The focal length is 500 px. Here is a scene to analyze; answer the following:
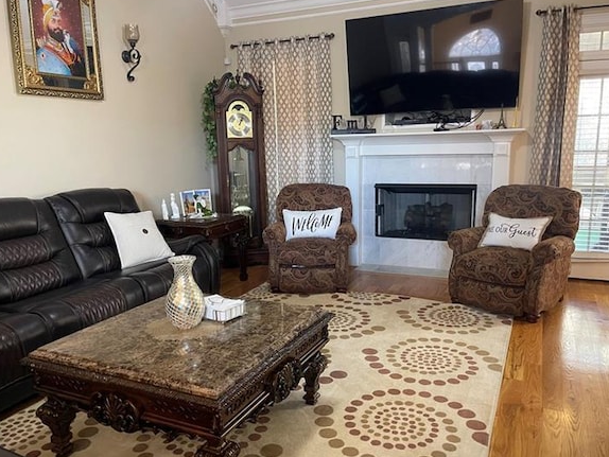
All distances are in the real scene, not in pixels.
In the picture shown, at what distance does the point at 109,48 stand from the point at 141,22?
1.64 feet

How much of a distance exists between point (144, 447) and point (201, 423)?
63 centimetres

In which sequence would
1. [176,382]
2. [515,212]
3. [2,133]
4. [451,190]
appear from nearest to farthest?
[176,382] → [2,133] → [515,212] → [451,190]

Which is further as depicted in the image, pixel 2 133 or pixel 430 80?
pixel 430 80

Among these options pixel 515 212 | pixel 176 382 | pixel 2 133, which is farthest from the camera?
pixel 515 212

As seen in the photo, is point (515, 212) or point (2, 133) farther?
point (515, 212)

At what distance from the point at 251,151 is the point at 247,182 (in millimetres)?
342

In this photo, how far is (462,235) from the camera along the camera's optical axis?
3.94 m

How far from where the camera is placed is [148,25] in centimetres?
455

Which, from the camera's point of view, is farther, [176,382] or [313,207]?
[313,207]

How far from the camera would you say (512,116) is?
4.61m

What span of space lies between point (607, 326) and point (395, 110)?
2665mm

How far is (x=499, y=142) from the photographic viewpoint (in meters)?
4.58

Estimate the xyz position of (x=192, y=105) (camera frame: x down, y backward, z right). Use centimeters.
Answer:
(-127, -518, -116)

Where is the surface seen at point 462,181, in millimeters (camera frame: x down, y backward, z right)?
(-461, -4915, 1560)

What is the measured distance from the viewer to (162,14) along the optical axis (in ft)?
15.5

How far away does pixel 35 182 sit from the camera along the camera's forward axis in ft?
11.7

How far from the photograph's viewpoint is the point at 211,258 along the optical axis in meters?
3.92

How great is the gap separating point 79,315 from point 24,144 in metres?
1.50

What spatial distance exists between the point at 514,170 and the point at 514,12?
1382 mm

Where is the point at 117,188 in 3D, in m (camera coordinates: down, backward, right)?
(-0.34, -4.26, -1.60)

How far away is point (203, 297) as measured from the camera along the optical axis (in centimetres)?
228

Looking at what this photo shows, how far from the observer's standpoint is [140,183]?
4527mm
